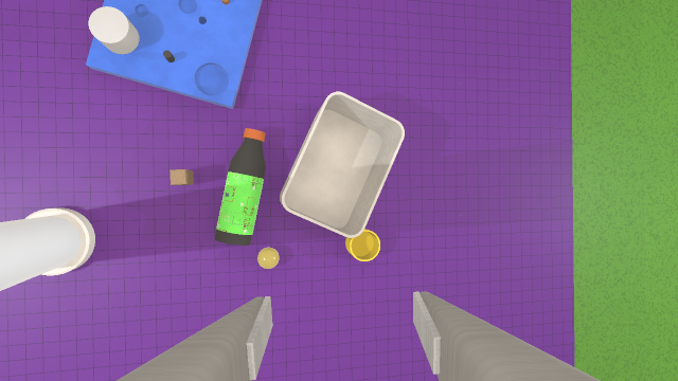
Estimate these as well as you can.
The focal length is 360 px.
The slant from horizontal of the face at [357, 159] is 0°.
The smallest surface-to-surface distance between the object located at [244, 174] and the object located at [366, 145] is 2.8 cm.
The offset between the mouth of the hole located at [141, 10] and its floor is 0.4 cm.
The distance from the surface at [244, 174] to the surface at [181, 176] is 8.1 cm.
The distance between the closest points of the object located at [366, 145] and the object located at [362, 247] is 1.0 cm.
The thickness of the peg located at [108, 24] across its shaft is 4.7 cm.
